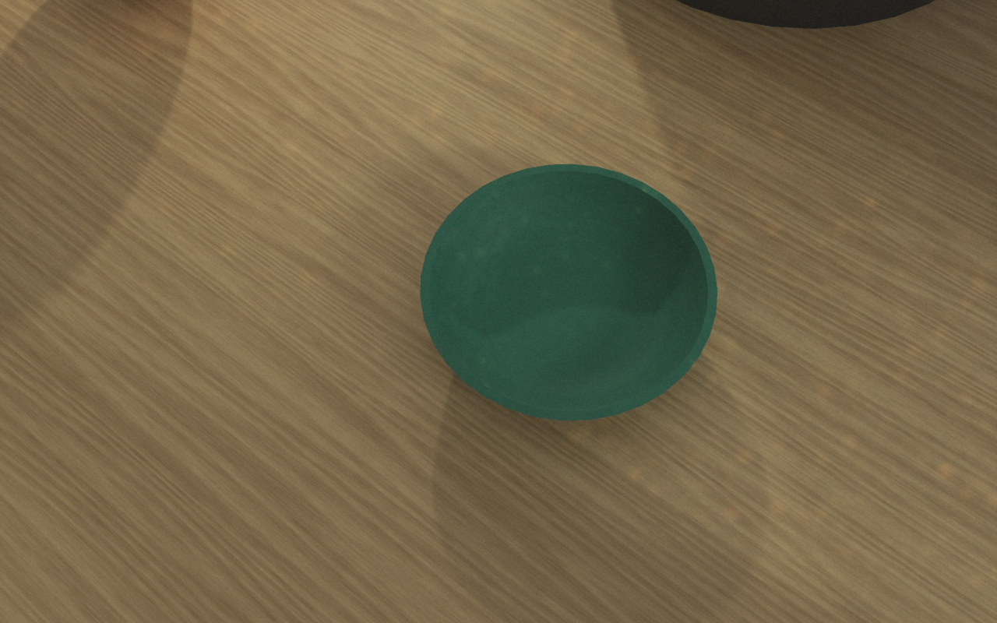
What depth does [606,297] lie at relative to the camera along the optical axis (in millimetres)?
323

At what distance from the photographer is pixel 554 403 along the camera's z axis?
0.296 meters

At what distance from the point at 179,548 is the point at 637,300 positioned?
0.167m

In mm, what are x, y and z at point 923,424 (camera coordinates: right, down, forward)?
(135, 36, 302)

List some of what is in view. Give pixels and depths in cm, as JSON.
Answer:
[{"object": "bowl", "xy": [568, 292], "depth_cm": 32.4}]

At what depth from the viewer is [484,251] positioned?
329mm

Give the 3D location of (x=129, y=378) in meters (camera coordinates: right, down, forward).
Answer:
(-0.124, 0.022, 0.318)

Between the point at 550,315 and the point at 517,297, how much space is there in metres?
0.013

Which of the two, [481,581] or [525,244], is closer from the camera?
[481,581]

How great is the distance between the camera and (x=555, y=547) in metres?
0.287

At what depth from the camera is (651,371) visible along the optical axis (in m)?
0.301

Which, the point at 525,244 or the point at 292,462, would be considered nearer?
the point at 292,462

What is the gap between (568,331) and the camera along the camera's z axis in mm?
317

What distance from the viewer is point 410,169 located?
0.356 metres

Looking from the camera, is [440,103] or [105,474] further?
[440,103]

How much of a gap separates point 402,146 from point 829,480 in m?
0.193

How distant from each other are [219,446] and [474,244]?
108 mm

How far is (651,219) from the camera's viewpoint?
0.325 m
